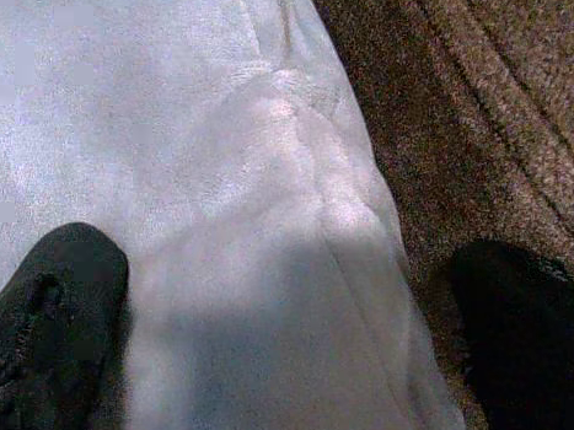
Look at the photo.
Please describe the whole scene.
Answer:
A large piece of soft, whitish material with folds and a raised crease fills much of the view. To its right is a rough brown surface that looks like carpet, with dark lines running across it. Dark parts of the gripper show at the bottom, and a shadow falls over the lower part of the material.
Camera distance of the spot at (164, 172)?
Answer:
9.9 centimeters.
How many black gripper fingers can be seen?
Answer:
There are two black gripper fingers in view.
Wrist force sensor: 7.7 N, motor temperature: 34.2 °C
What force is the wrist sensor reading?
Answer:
The wrist force sensor reads 7.7 N.
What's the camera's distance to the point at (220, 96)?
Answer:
9.9 centimeters.
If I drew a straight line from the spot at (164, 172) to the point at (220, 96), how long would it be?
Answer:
1.9 centimeters.
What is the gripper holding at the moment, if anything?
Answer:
Nothing clearly held
